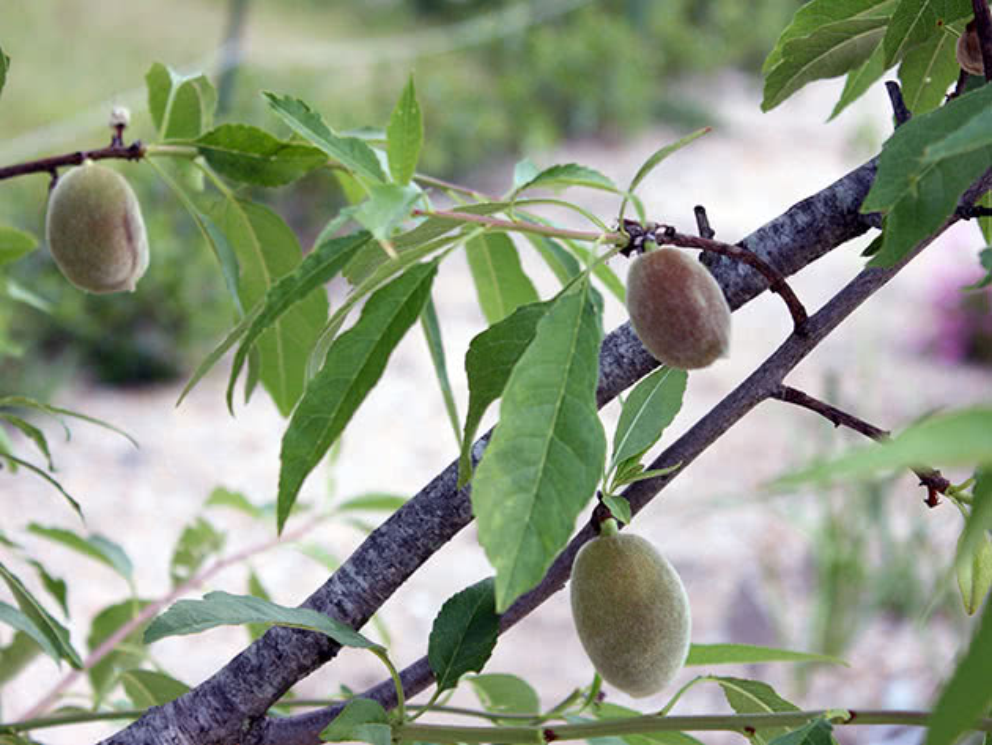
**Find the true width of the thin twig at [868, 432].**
0.003 meters

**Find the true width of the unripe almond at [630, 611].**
0.026 meters

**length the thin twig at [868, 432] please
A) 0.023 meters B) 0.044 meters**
B)

